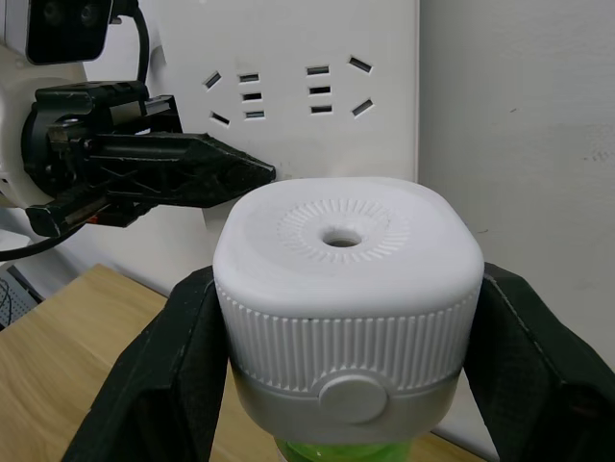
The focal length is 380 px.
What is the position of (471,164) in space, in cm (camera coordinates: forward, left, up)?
(17.2, -7.5, 3.0)

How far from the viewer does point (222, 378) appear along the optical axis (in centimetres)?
8.2

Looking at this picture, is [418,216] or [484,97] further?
[484,97]

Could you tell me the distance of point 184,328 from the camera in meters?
0.068

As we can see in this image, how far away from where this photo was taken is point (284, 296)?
65 mm

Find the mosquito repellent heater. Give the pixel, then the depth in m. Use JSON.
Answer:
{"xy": [347, 290], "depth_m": 0.065}

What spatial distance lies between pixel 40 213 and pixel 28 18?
66 mm

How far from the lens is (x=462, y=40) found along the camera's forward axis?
143 millimetres

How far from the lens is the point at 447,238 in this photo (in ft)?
0.262

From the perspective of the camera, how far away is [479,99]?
15.4 centimetres

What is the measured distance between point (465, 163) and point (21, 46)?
18.2cm

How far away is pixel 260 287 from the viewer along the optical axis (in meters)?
0.067

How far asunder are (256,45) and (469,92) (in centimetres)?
9.0

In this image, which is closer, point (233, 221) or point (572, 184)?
point (233, 221)

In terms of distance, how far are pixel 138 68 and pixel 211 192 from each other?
164mm

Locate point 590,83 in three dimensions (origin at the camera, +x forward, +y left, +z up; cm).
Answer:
(13.2, -10.1, 5.2)

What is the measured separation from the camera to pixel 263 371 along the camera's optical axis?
7.3 centimetres

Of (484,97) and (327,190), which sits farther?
(484,97)
